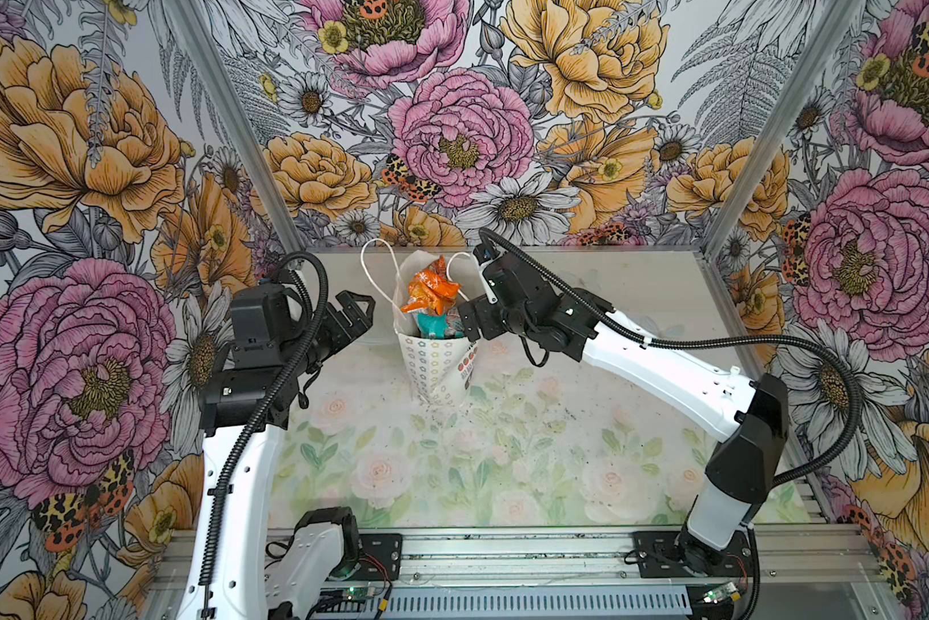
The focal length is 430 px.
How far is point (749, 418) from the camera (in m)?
0.44
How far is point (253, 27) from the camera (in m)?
0.83
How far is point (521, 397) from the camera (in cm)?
95.5
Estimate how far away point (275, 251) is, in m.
1.18
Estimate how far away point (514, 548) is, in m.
0.78
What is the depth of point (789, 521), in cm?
79.9
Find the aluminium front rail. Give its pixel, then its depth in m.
(431, 557), 0.768 m
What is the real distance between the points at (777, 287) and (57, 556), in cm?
136.4
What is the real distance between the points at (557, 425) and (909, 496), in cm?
57.4
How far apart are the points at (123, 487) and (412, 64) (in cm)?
90.0
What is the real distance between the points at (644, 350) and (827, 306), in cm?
61.2
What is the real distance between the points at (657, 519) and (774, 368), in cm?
48.3
